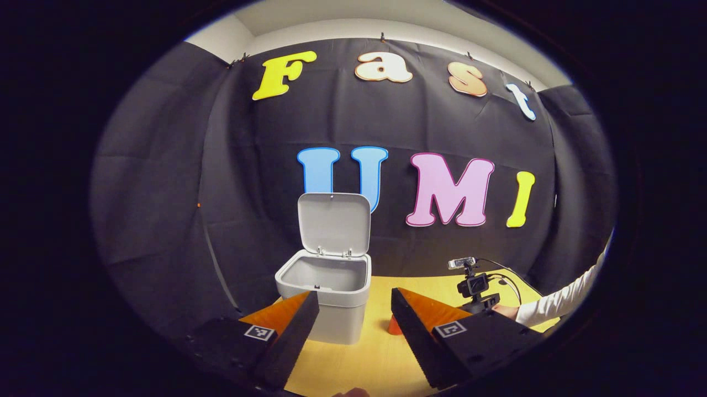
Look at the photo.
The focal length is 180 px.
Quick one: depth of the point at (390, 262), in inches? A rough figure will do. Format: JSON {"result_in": 29}
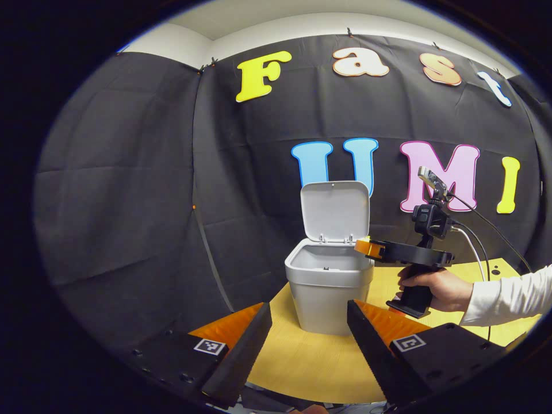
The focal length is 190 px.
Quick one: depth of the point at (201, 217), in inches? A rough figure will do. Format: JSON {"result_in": 31}
